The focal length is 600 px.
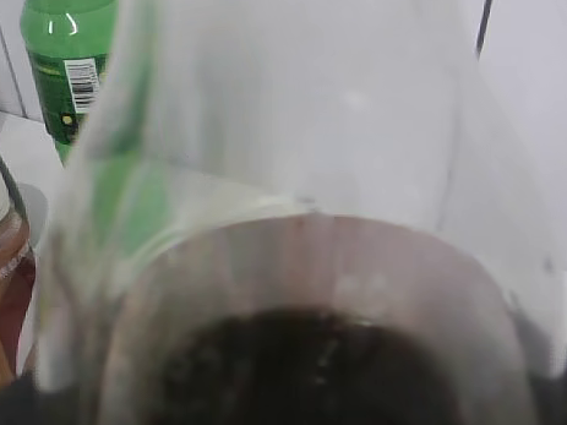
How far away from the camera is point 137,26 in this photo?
1.311ft

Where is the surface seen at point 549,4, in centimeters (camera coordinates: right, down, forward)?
(14.0, -10.9, 30.7)

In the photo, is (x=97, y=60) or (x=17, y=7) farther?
(x=17, y=7)

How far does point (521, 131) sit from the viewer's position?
355 millimetres

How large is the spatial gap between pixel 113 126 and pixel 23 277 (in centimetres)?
14.6

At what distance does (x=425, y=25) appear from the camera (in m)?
0.340

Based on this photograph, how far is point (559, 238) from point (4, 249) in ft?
1.047

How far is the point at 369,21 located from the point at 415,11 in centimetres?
2.8

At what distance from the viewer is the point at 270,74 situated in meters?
0.383

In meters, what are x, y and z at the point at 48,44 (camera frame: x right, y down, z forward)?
(-0.127, -0.091, 0.333)

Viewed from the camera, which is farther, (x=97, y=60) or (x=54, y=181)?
(x=54, y=181)

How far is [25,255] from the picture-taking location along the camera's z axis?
0.839 ft

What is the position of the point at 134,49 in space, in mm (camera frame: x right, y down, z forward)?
(-98, -107, 399)

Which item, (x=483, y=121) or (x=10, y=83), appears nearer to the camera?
(x=483, y=121)

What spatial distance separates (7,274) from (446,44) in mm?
255

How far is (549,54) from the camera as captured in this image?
0.322 metres

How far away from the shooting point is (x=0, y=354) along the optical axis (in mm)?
261

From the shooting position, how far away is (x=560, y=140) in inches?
13.67

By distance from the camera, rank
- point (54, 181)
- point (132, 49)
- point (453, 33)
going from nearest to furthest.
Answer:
point (453, 33) < point (132, 49) < point (54, 181)

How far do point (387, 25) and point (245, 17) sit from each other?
90 millimetres

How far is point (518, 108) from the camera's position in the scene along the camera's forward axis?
1.140 feet

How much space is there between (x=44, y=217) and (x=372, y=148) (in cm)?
25.7

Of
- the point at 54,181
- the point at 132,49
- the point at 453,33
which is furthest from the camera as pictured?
the point at 54,181
